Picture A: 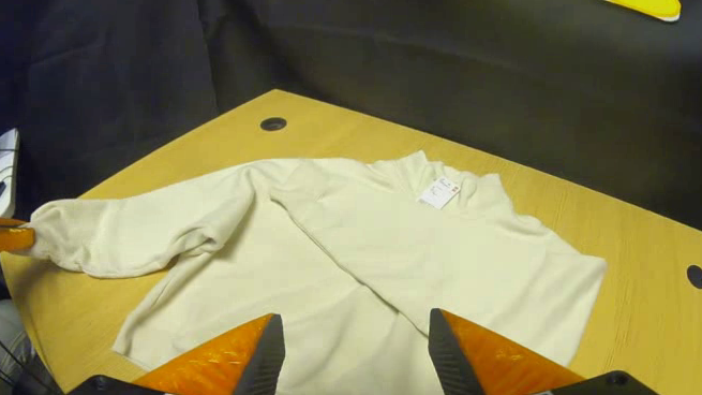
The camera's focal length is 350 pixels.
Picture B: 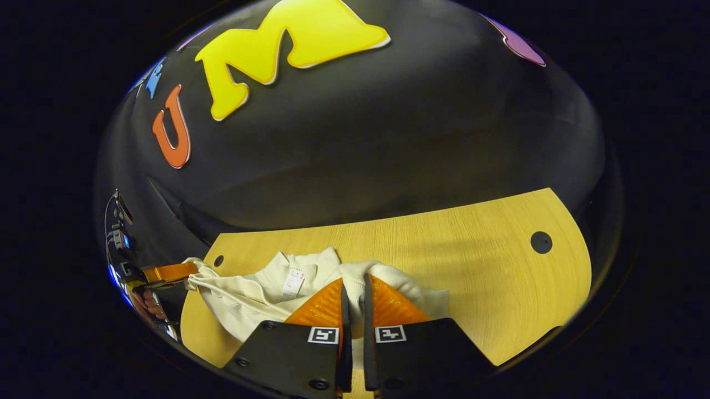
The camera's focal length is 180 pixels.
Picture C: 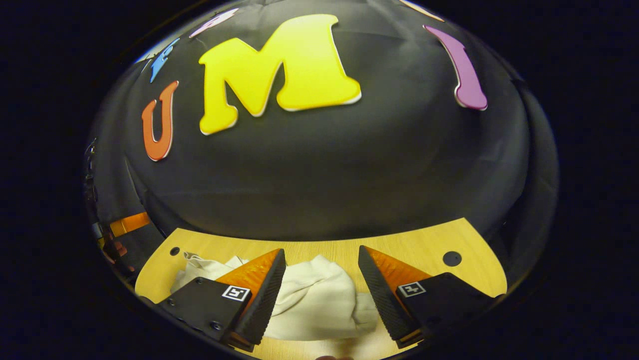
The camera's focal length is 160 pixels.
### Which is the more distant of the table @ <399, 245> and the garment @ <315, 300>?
It would be the table.

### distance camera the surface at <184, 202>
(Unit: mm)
It's about 397 mm away.

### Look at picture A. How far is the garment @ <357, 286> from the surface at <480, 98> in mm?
411 mm or so.

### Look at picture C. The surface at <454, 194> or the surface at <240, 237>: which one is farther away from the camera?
Probably the surface at <240, 237>.

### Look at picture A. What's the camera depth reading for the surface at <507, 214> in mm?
About 441 mm from the camera.

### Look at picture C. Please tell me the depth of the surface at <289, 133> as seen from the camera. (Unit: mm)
The depth is 280 mm.

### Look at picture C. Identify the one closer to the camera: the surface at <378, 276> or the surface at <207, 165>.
The surface at <378, 276> is nearer the lens.

